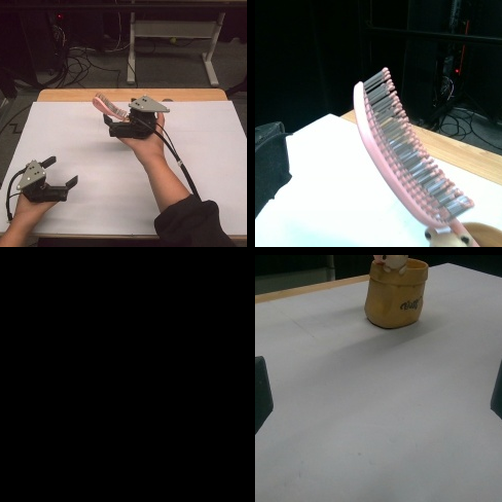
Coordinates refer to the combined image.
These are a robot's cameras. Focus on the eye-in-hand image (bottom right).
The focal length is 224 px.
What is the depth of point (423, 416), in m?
0.191
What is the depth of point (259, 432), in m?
0.170
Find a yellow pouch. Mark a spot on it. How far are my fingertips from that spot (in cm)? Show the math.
Where the fingertips would meet: pixel (380, 369), depth ≈ 10.8 cm
Yellow pouch: pixel (396, 293), depth ≈ 28.3 cm
Ahead = object depth - fingertip depth = 28.3 - 10.8 = 17.5 cm
Right of the fingertips ≈ 2.8 cm
Down from the fingertips ≈ -10.4 cm
Distance = √(ahead² + right² + down²) = √(17.5² + 2.8² + (-10.4)²) = 20.5 cm
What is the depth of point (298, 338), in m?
0.282
